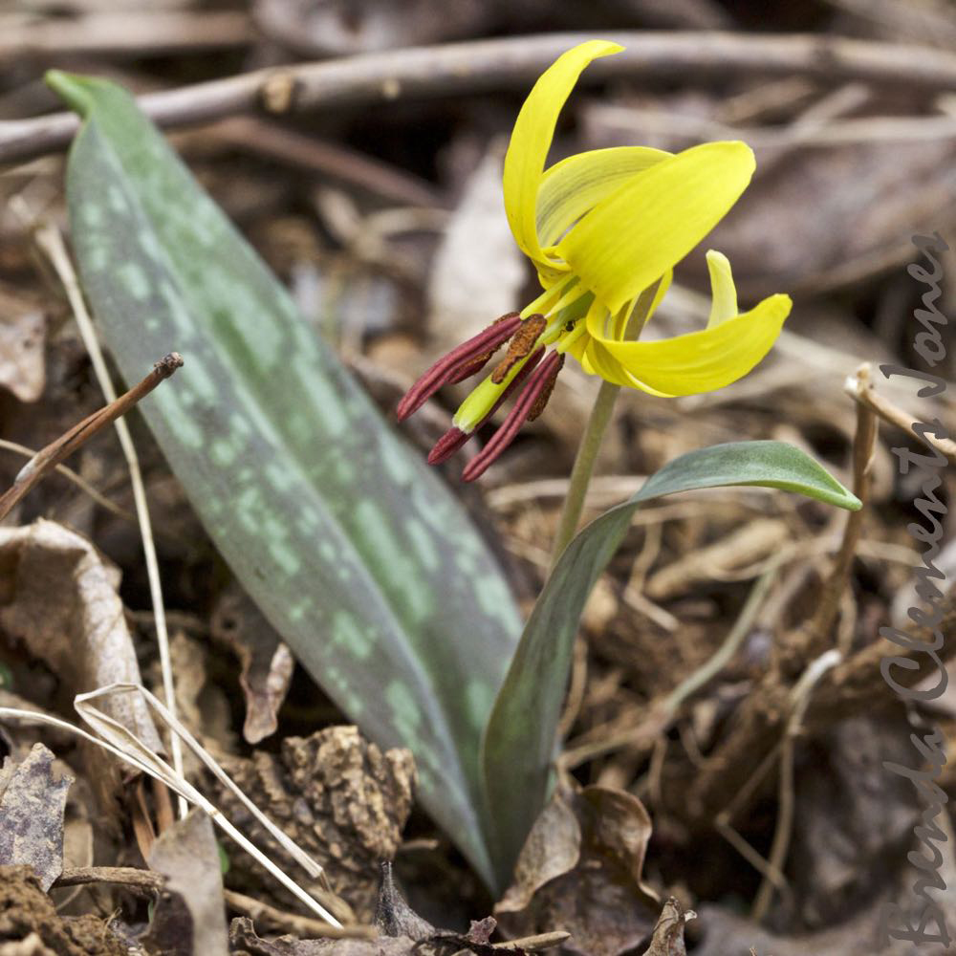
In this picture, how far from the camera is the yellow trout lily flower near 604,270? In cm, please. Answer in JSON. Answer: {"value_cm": 20.7}
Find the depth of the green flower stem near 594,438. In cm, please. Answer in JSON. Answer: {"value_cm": 22.8}
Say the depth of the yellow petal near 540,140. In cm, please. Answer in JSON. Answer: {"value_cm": 20.1}
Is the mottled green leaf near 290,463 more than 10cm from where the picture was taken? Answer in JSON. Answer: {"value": true}
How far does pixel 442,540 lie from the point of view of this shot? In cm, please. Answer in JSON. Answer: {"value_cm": 27.2}
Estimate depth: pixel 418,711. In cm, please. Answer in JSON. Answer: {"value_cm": 25.5}
